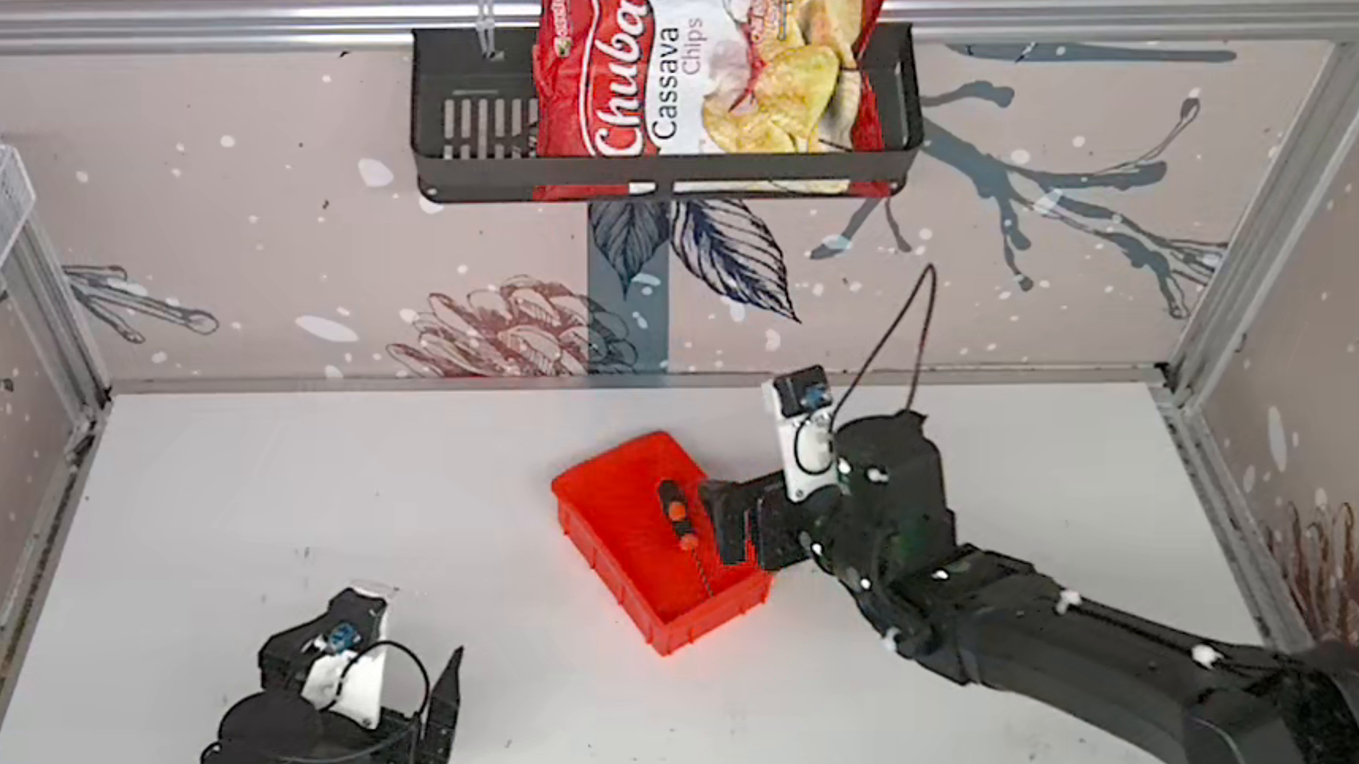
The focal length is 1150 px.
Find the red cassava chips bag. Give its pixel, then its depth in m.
(635, 59), 0.891 m
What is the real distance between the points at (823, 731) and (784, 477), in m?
0.255
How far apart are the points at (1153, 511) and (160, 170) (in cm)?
101.1
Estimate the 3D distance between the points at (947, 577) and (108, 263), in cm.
88.0
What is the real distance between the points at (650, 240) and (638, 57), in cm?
28.2
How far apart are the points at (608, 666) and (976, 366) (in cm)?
56.0
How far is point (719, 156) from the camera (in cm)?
89.2
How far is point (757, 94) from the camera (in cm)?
89.2
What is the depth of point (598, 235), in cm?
115.0
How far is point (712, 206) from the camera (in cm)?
113.7
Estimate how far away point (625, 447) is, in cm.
110.6
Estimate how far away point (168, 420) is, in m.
1.247
